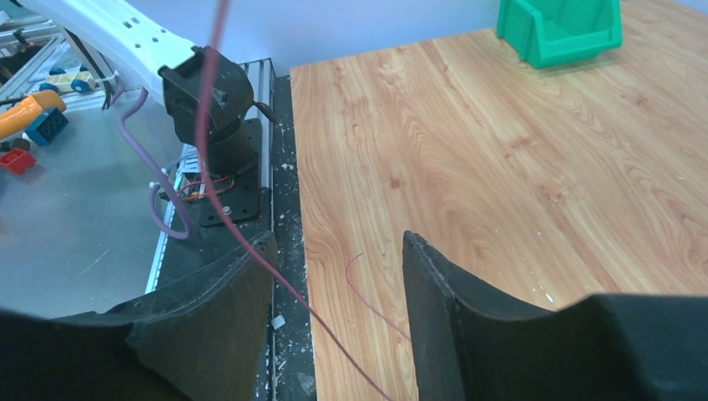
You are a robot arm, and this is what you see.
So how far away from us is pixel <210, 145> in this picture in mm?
412
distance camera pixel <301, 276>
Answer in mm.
365
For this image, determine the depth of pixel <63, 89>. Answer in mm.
698
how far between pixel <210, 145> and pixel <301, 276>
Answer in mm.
185
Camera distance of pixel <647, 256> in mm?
322
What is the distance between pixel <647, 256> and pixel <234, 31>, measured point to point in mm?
680
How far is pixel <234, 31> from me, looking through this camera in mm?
646
